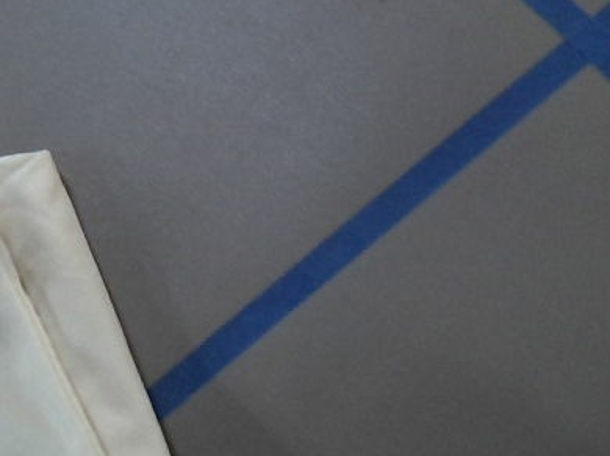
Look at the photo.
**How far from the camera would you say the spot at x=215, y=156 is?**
8.7 in

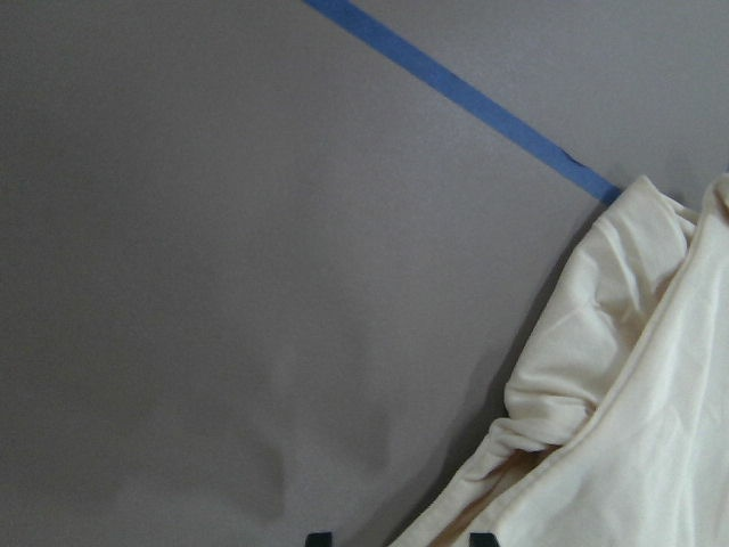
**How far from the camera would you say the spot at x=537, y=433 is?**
7.1 in

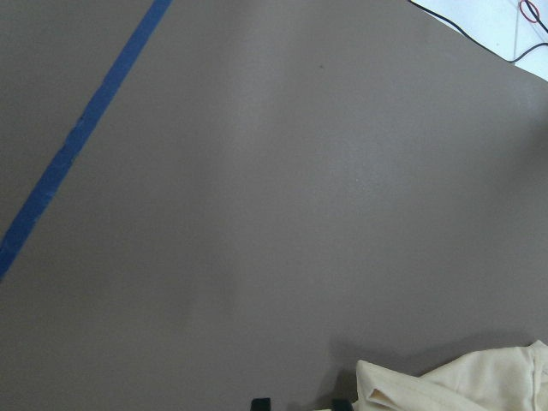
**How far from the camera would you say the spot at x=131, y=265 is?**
8.4 in

